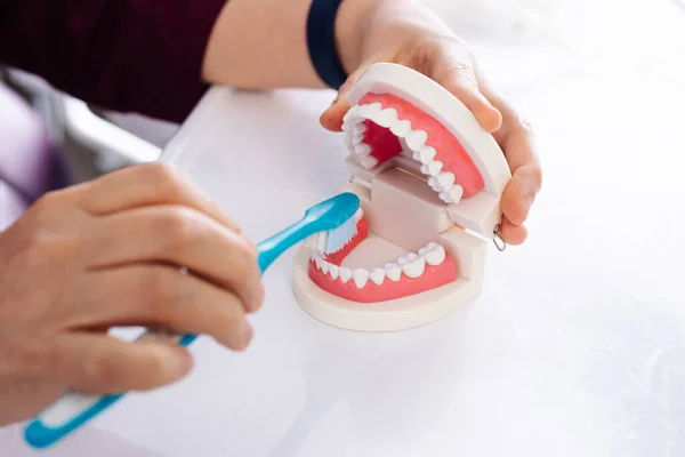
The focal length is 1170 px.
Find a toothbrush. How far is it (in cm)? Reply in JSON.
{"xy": [309, 229], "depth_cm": 53.0}
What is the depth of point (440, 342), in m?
0.534
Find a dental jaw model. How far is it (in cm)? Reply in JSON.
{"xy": [408, 208], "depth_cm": 55.6}
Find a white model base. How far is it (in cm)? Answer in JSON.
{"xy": [384, 310], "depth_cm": 53.5}
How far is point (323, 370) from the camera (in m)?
0.517
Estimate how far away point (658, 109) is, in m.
0.700
